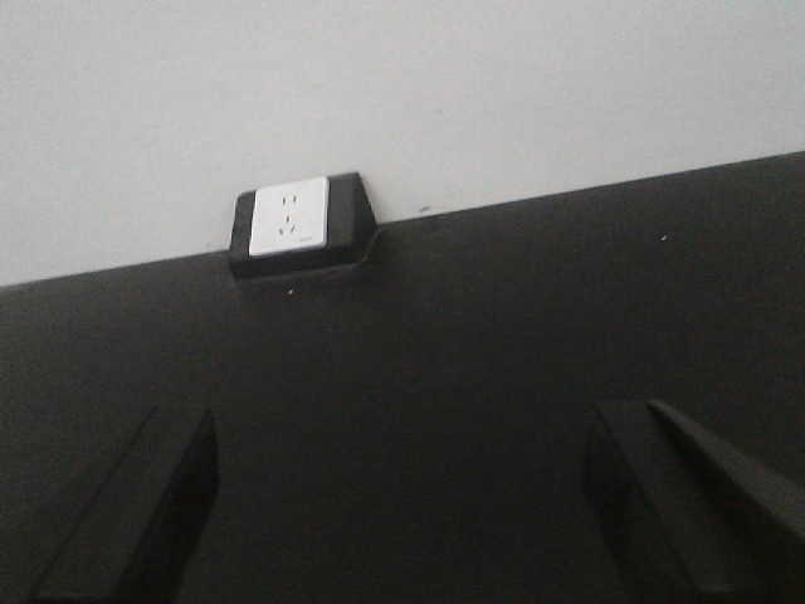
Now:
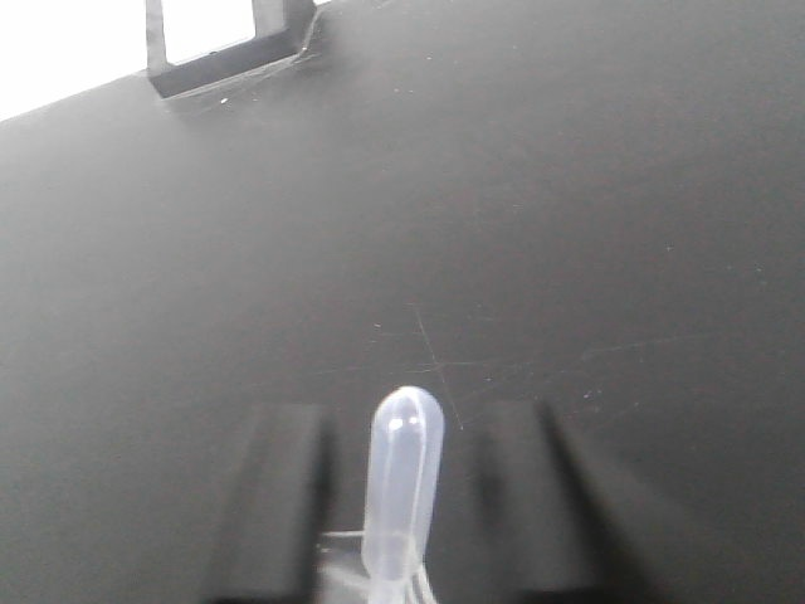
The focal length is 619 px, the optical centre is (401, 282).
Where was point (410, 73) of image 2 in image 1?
[453, 296]
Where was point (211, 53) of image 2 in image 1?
[286, 252]
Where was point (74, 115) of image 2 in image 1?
[154, 282]
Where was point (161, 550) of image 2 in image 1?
out of view
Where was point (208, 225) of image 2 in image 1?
[270, 403]
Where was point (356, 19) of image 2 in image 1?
[409, 240]
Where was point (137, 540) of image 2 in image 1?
out of view
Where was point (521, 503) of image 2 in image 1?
on the gripper
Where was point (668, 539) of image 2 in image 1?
on the gripper
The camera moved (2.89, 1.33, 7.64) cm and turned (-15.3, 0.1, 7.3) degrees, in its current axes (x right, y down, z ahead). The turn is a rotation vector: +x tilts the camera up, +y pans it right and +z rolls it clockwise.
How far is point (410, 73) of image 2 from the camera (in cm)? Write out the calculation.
Same point in image 1: (453, 296)
Lens distortion: small
Without the rotation = (453, 296) rotated by (15.3, -0.1, -7.3) degrees = (444, 121)
Parallax in y = 121 - 73 = 48 px
Pixels from centre = 121 - 282 = -161 px
Depth = (focal length * move down - pixels from centre * move ahead) / parallax = (619 * 1.33 - (-161) * 7.64) / 48 = (823.27 - (-1230.04)) / 48 = 2053.31 / 48 = 42.8 cm
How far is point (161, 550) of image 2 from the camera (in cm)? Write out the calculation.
Same point in image 1: out of view, so can't triangulate
Depth ~ 24.8 cm
